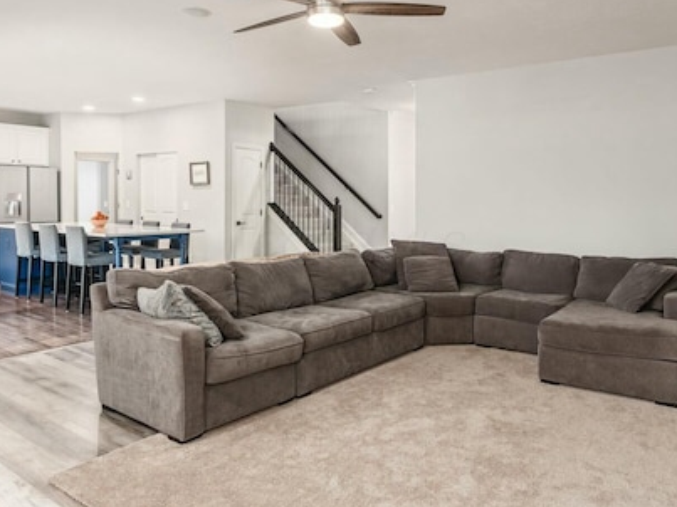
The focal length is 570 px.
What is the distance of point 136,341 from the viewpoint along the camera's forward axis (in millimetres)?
3301

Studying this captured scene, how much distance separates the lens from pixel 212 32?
482 centimetres

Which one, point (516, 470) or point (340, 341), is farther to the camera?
point (340, 341)

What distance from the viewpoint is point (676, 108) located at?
487cm

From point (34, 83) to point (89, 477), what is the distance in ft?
19.7

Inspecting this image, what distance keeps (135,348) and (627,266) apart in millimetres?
3936

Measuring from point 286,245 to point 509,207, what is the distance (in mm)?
4107

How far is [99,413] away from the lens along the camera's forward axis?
11.6 ft

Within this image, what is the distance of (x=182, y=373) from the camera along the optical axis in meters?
3.04

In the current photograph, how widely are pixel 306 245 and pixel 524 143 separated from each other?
402 centimetres

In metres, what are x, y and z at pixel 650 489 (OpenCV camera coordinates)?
(1.43, 1.08, 2.60)

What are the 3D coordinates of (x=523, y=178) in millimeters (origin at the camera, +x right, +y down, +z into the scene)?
(1892, -766, 5798)

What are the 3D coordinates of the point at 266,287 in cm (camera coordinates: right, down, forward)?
(-54, 26, 439)

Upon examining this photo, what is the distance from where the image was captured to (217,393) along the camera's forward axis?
3236 mm

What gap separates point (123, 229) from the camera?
7.44 meters

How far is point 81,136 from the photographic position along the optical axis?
984 centimetres

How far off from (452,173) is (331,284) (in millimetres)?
2188

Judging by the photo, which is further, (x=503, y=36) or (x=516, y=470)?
(x=503, y=36)

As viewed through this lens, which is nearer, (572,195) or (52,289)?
(572,195)

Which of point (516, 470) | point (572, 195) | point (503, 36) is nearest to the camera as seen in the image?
point (516, 470)

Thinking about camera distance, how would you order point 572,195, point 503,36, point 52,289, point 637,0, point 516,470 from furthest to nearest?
point 52,289 > point 572,195 > point 503,36 > point 637,0 > point 516,470

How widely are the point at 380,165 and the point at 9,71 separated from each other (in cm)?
535

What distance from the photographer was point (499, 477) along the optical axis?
2710 mm
